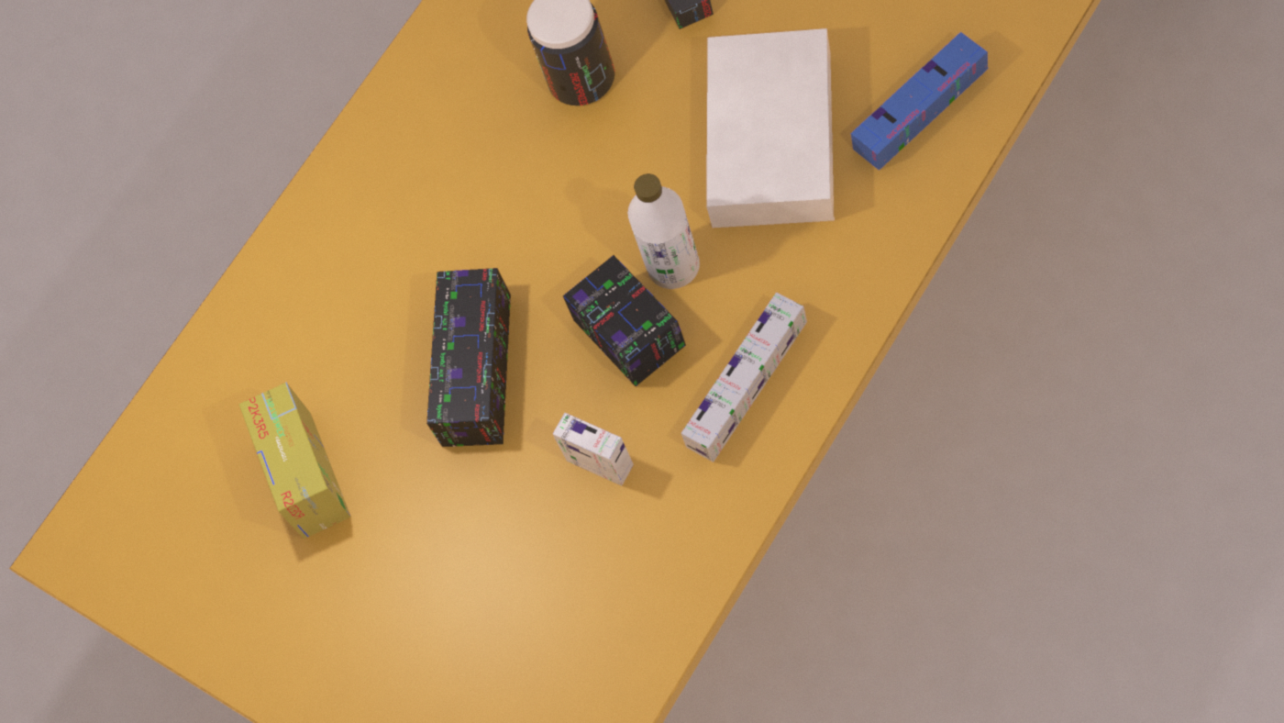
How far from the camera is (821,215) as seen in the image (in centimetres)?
242.4

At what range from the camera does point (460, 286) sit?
2399 mm

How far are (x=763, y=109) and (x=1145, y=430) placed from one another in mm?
835

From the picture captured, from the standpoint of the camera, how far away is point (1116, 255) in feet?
9.956

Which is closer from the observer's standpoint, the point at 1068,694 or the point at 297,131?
the point at 1068,694

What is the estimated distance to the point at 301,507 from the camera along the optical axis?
2.309m

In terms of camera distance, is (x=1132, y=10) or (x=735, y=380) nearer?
(x=735, y=380)

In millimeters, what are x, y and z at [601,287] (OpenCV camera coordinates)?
(-47, -85, 2373)

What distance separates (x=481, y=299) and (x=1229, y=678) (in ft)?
3.775

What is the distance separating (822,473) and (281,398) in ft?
3.016

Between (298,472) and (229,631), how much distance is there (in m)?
0.204

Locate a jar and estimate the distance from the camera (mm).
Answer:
(570, 50), 2447 mm

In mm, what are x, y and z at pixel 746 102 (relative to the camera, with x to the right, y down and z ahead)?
(124, -310, 2460)

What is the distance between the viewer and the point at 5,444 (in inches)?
126.35

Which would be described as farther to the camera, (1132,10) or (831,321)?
(1132,10)

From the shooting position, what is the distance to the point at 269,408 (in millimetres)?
2349

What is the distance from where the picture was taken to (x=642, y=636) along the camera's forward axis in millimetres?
2262

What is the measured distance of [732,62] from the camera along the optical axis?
8.155 feet
